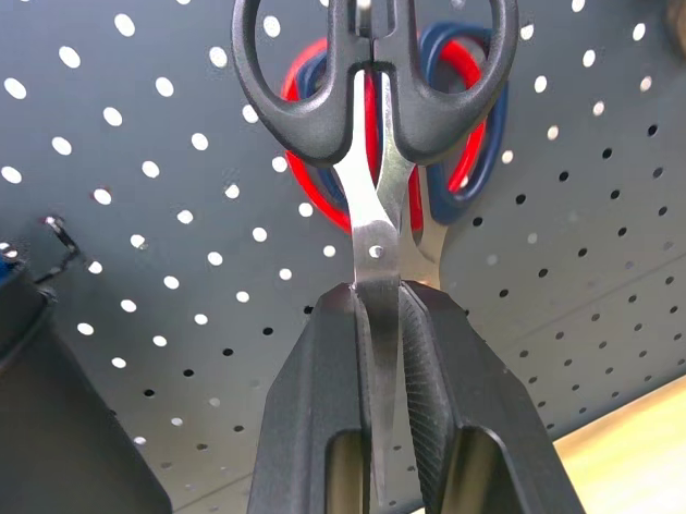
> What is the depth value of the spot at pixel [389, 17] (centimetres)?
8.5
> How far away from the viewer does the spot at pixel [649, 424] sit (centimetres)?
27.1
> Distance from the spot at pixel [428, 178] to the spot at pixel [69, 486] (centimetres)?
17.0
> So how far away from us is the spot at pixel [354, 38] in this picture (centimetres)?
8.5
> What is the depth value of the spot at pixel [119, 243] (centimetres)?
18.5
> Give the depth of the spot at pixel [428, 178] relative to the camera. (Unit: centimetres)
16.9
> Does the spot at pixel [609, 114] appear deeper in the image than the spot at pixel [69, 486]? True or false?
true
